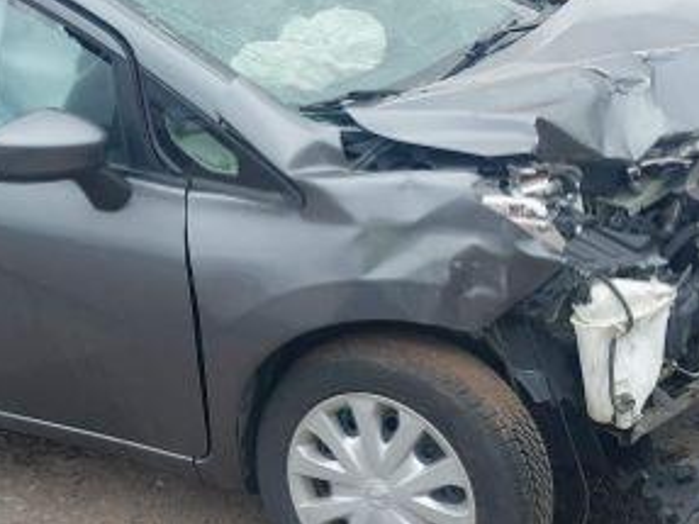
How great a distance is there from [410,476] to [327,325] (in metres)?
0.39

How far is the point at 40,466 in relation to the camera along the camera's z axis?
3937mm

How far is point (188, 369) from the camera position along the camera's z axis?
3.16 m

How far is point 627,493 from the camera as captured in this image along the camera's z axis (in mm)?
3459

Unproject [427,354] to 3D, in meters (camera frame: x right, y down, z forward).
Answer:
(0.17, 0.20, 2.94)

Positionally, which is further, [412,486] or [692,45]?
[692,45]

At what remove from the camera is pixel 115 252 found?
10.4 feet

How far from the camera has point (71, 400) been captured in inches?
133

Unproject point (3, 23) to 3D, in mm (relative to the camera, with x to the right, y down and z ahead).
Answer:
(-906, -628, 3358)

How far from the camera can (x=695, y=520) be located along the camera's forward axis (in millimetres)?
3197

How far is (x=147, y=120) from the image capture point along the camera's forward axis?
3.15m

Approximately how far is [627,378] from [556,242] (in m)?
0.33

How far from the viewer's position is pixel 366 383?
9.67ft

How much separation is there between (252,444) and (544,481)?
71 cm

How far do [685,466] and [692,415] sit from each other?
0.72m

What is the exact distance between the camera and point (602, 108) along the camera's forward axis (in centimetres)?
311

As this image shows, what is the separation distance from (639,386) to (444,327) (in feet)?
1.42

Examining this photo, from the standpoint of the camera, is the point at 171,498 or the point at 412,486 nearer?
the point at 412,486

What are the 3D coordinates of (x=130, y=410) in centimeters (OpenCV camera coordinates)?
(-55, 38, 330)

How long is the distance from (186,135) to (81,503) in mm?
1226
